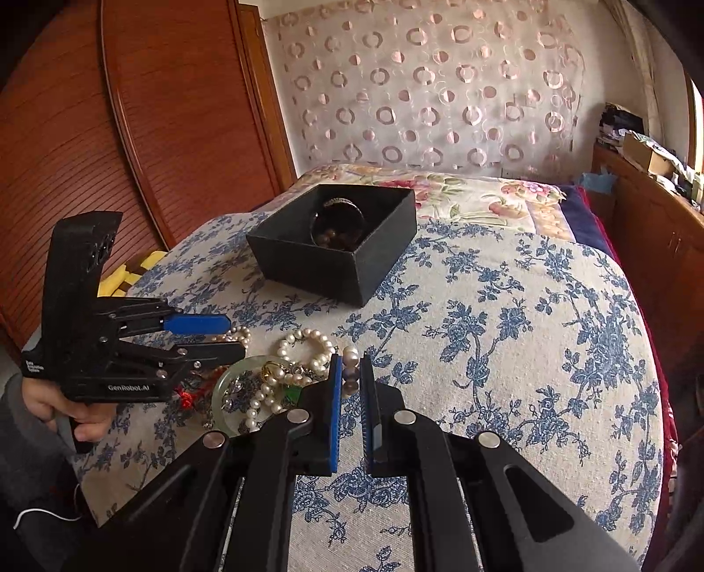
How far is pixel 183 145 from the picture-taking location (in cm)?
77.5

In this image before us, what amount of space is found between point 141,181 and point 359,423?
996mm

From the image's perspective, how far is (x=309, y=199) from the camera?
1.009 feet

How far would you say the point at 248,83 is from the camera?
93.6 cm

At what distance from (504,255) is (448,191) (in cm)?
93.7

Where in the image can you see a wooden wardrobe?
[132, 132]

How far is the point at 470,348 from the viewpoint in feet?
0.58

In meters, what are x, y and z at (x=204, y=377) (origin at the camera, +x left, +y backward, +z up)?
(0.120, -0.193, -0.066)

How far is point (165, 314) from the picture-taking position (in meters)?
0.19

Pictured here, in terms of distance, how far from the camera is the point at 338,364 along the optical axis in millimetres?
112

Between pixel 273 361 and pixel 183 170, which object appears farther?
pixel 183 170

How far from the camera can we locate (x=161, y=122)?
0.65 m

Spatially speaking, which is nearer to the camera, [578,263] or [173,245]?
[578,263]

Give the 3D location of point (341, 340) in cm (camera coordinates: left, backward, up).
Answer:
(0.7, -20.5, -3.4)

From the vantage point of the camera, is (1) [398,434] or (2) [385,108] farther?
(2) [385,108]

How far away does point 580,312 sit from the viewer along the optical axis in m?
0.17

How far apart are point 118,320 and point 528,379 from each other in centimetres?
30.0

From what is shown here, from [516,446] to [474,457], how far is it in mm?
94
